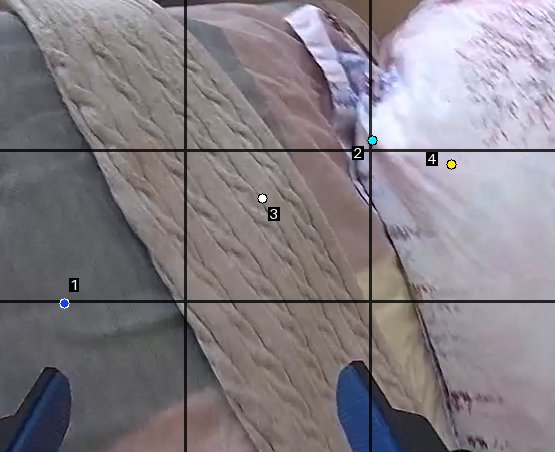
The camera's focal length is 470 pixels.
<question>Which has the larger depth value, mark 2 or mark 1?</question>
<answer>mark 2</answer>
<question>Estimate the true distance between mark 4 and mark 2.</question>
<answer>5.5 cm</answer>
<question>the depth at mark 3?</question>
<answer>18.9 cm</answer>
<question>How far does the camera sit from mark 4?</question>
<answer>25.6 cm</answer>
